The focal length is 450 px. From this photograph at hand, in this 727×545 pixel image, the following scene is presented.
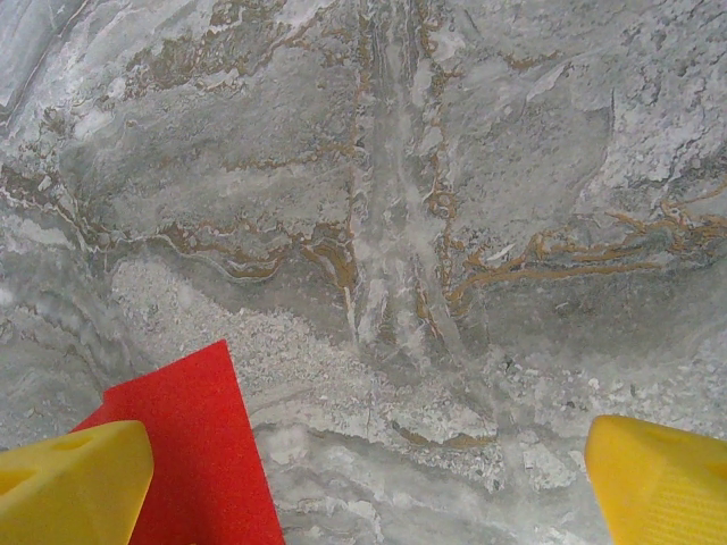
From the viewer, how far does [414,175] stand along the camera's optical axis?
6.66 inches

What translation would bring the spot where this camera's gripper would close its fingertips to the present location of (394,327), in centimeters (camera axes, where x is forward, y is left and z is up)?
(7.9, -1.0, 1.4)

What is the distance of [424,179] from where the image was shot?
167 millimetres

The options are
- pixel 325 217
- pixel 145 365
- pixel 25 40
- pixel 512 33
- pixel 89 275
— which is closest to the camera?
pixel 512 33

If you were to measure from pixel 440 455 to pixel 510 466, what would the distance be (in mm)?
25

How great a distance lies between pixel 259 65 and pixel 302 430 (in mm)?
169

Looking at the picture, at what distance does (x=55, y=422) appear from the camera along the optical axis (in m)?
0.290

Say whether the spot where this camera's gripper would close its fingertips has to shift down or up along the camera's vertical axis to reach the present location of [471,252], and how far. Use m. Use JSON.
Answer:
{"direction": "up", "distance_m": 0.043}

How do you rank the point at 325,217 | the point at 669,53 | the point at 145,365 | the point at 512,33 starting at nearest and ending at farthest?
1. the point at 669,53
2. the point at 512,33
3. the point at 325,217
4. the point at 145,365

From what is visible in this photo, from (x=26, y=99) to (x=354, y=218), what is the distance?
286 millimetres

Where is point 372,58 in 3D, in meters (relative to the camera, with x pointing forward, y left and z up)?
(0.178, -0.003, 0.087)

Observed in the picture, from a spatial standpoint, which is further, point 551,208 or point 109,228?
point 109,228

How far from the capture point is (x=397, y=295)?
0.565 feet

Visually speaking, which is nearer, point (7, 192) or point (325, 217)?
point (325, 217)

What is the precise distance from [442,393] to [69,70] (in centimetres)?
30.6

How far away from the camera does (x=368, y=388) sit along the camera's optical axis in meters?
0.178

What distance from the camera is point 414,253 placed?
0.554 feet

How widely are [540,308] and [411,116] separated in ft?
0.280

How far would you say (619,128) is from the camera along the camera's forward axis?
0.136 metres

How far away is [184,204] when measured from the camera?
23.1 cm

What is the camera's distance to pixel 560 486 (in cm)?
14.4

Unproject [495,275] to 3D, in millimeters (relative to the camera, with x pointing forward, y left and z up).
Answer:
(154, -45, -1)

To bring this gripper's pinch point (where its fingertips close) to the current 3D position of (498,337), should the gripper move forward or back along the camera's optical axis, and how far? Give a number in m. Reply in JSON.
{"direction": "forward", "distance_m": 0.060}

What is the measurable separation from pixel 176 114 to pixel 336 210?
0.384 feet

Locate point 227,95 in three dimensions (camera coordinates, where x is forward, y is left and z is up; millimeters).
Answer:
(217, 67, 87)

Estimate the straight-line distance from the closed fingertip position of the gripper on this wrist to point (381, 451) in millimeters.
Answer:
89

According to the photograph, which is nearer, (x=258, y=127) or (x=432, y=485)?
(x=432, y=485)
